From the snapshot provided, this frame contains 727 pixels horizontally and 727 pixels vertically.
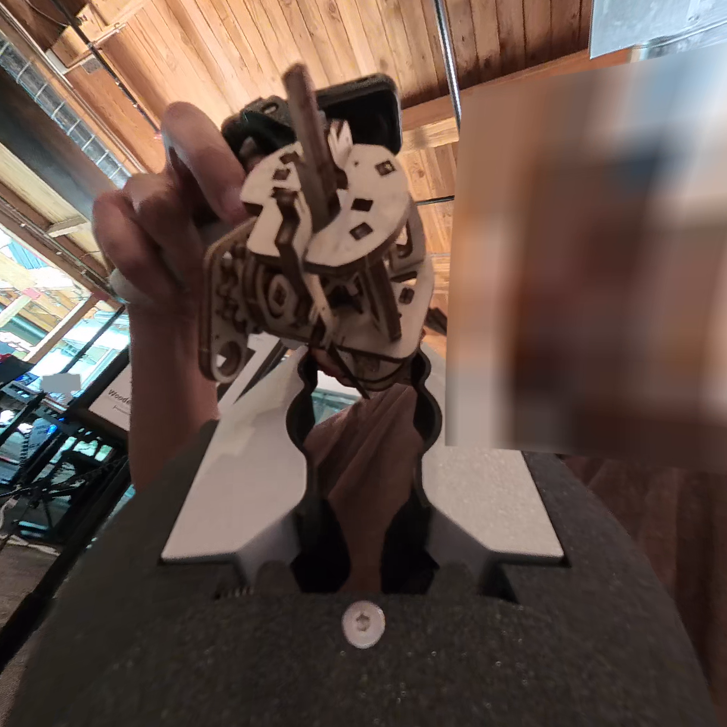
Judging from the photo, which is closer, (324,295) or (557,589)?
(557,589)

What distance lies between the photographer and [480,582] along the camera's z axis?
0.064m

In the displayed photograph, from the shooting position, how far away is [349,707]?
0.040 metres

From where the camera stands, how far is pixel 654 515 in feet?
0.844

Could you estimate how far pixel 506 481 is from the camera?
2.95 inches

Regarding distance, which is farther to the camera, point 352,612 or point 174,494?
point 174,494

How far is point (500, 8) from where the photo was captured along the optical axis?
1.908 metres

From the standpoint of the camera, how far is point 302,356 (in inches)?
4.79

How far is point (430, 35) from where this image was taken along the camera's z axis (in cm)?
214.1

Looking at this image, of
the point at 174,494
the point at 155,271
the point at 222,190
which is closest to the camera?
the point at 174,494

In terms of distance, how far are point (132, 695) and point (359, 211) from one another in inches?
3.57

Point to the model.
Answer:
(358,220)

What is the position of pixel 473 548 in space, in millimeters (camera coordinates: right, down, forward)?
(20, 35, 62)

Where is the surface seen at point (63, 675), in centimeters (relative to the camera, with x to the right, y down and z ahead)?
(-4.1, 4.3, 4.6)

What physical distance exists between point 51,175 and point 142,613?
468.5cm

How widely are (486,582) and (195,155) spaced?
194 millimetres

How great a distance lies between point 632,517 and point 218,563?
325 mm

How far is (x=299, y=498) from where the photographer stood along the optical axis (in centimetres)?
7.0
